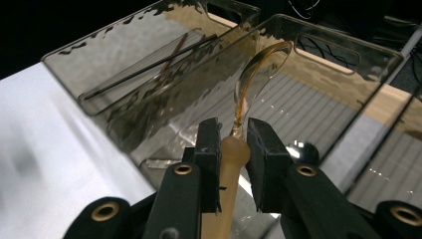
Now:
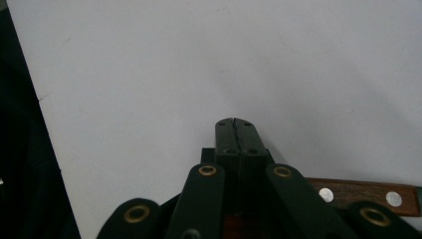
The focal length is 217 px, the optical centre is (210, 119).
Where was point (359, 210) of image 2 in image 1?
on the gripper
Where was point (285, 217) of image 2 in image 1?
on the gripper
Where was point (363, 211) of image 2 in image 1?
on the gripper
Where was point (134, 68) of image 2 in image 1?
out of view
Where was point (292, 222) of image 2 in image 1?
on the gripper
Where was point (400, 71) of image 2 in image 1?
out of view
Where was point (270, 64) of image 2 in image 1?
out of view
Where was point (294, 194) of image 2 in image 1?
on the gripper
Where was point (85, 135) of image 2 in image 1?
out of view
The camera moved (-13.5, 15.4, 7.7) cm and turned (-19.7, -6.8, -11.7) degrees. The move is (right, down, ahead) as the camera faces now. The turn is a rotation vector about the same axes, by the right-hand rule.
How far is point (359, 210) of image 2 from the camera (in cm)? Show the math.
Same point in image 1: it moves with the camera, so can't triangulate
Estimated depth ≈ 5.5 cm
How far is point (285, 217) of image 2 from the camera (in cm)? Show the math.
Same point in image 1: it moves with the camera, so can't triangulate
Estimated depth ≈ 5.4 cm
